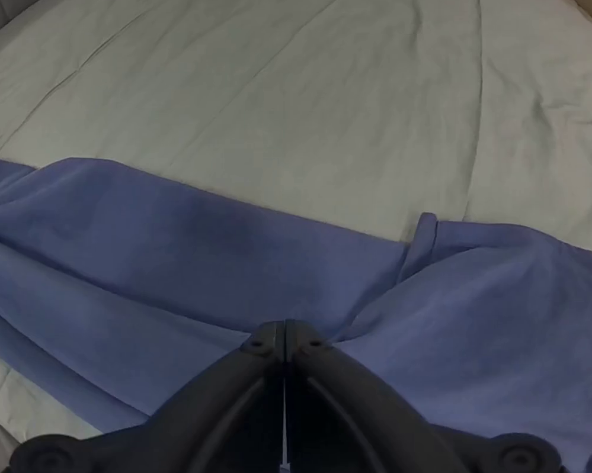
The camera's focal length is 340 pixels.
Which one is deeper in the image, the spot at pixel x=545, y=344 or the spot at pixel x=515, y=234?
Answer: spot at pixel x=515, y=234
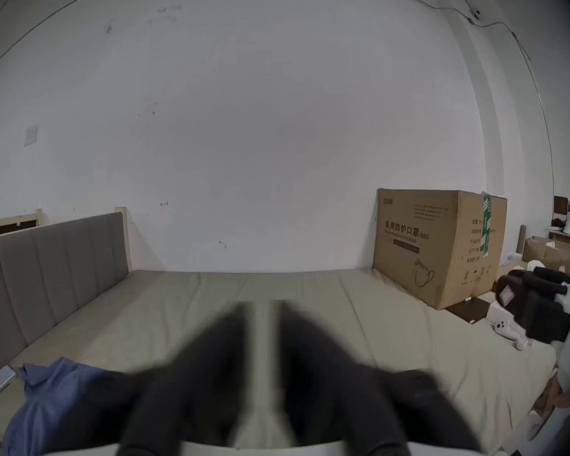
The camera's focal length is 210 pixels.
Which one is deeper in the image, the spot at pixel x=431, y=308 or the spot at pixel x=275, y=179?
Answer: spot at pixel x=275, y=179
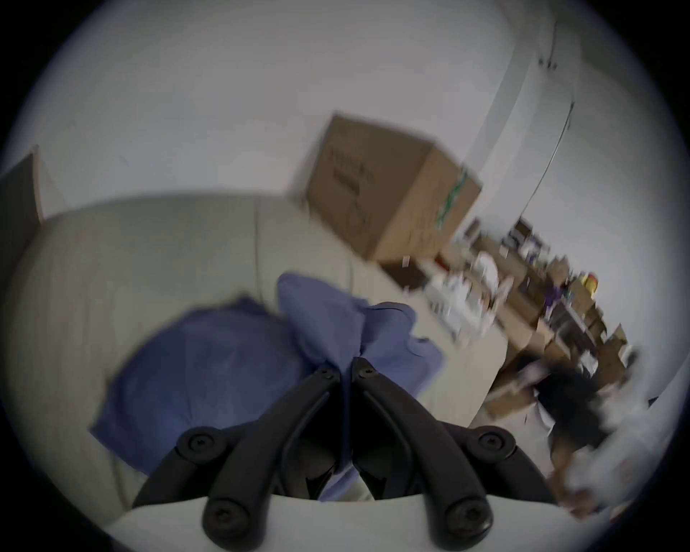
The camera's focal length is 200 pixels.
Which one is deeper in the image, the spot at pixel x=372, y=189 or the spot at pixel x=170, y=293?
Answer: spot at pixel x=372, y=189
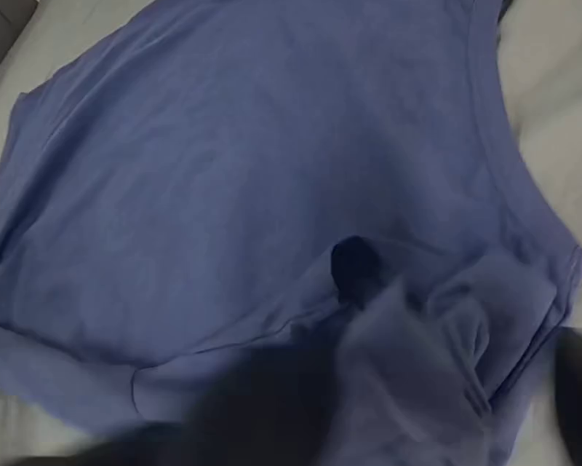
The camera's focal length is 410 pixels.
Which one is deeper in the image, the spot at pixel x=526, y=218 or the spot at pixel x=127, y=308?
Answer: spot at pixel x=127, y=308
